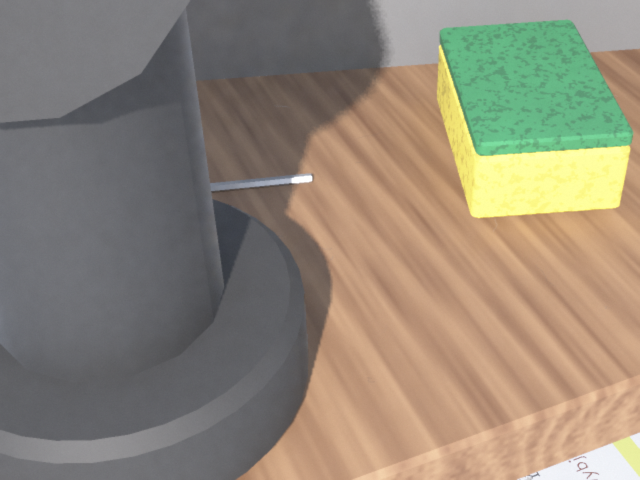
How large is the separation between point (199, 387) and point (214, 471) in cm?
2.5

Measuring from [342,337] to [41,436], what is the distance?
4.25 inches

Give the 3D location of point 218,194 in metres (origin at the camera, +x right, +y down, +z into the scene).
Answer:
(-0.040, -0.018, 0.388)

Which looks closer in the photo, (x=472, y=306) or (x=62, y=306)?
(x=62, y=306)

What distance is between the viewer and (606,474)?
3.460 ft

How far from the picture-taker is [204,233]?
0.27 meters

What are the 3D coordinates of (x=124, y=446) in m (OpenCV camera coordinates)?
(-0.050, 0.053, 0.253)

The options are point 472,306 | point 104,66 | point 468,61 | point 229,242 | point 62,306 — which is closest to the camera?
point 104,66

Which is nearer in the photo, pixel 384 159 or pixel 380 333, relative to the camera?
pixel 380 333

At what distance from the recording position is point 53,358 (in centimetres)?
26.4

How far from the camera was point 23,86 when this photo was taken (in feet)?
0.63

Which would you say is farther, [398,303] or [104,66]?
[398,303]

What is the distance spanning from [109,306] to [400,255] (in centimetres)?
13.3

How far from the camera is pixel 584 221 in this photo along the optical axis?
36.6 cm

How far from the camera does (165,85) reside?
0.754 ft

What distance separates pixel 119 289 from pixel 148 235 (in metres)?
0.02

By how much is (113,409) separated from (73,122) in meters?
0.08

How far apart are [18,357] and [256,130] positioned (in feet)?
0.58

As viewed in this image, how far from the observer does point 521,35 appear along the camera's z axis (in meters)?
0.40

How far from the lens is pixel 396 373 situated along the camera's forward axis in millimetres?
313

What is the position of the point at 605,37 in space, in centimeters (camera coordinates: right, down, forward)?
(13.1, -9.3, 45.6)

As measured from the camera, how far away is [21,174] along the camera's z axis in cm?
22.4

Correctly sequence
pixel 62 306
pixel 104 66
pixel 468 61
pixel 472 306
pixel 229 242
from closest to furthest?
pixel 104 66 < pixel 62 306 < pixel 229 242 < pixel 472 306 < pixel 468 61
